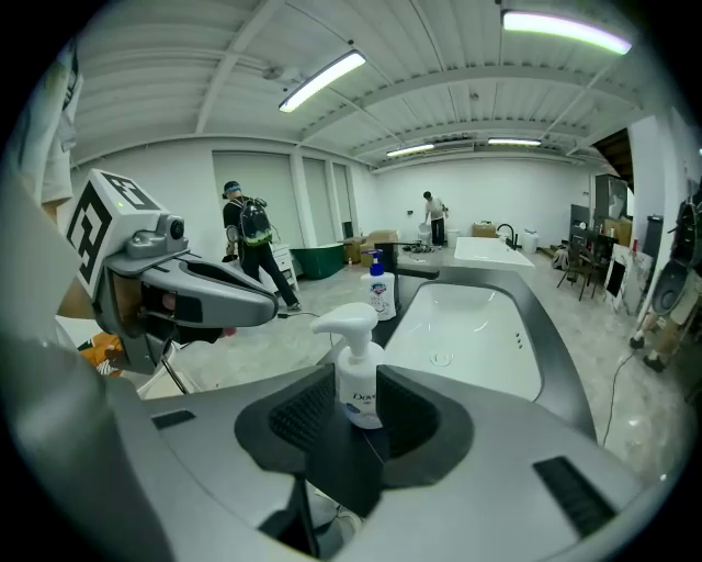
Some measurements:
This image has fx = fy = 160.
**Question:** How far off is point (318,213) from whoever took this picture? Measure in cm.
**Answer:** Roughly 378.6 centimeters.

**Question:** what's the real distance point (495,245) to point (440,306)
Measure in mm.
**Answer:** Roughly 2077 millimeters.

